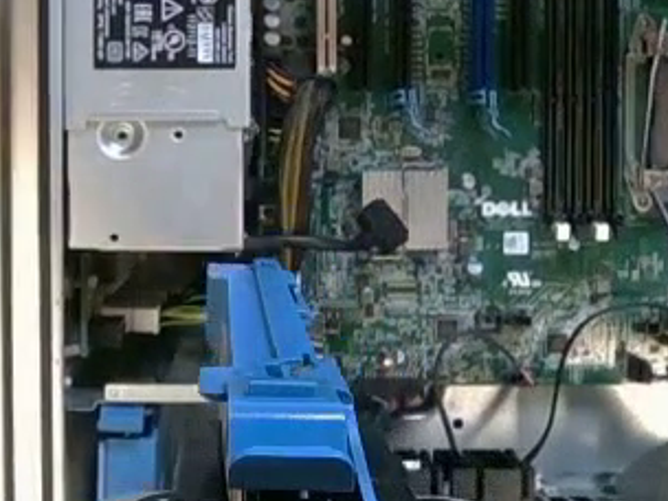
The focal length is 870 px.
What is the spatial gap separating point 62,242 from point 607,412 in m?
0.332

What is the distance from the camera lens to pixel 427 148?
46.7cm

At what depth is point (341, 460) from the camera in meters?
0.117

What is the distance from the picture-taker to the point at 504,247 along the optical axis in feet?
1.563

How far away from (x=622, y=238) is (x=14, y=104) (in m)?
0.337

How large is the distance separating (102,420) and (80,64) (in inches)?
5.09

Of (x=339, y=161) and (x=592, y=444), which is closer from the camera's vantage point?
(x=339, y=161)

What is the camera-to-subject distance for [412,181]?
457 mm

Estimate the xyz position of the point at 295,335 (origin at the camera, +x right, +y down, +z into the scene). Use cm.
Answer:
(-0.8, 1.6, 16.9)

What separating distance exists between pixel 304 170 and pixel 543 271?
0.168 meters

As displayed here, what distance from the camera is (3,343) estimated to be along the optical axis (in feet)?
1.515

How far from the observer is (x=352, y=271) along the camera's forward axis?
0.467 meters

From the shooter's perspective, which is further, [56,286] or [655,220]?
[655,220]

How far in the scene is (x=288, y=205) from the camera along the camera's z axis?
0.378 metres

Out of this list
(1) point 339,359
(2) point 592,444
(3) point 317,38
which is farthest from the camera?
(2) point 592,444

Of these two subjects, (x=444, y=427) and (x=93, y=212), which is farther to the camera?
(x=444, y=427)

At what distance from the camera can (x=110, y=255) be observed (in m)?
0.346

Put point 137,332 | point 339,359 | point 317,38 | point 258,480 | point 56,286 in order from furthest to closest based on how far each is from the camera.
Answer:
point 339,359 > point 317,38 > point 137,332 > point 56,286 > point 258,480

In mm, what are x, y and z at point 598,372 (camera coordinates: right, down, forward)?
(140, 65, 489)

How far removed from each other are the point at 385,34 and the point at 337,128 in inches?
2.18

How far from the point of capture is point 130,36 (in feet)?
0.972

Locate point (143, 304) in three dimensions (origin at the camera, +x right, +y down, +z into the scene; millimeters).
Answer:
(-85, 24, 379)

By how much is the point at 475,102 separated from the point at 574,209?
7.8 centimetres
